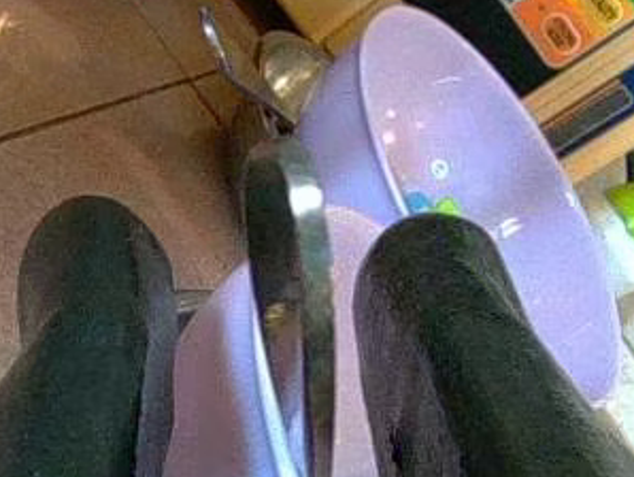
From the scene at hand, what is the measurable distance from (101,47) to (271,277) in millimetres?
183

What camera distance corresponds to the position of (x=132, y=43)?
0.944 feet

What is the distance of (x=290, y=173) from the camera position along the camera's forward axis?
0.109m

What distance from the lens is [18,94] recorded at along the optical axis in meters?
0.216

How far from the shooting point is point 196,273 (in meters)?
0.242

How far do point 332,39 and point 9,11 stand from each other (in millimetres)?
183

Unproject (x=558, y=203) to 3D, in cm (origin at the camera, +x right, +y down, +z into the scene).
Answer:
(9.1, -1.3, 34.5)

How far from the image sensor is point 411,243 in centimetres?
10.3

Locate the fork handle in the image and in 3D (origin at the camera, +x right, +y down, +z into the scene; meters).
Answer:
(286, 262), at (-0.004, 0.003, 0.108)

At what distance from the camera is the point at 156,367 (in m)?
0.077

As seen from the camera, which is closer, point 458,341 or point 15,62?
point 458,341

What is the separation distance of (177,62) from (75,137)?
0.289ft

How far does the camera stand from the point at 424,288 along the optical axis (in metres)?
0.092

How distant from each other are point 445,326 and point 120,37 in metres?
0.228

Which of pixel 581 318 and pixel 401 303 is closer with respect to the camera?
pixel 401 303

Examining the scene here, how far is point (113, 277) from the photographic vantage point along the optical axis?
85 mm

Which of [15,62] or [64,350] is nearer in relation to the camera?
[64,350]

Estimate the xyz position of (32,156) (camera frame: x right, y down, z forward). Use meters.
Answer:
(-0.071, -0.021, 0.207)
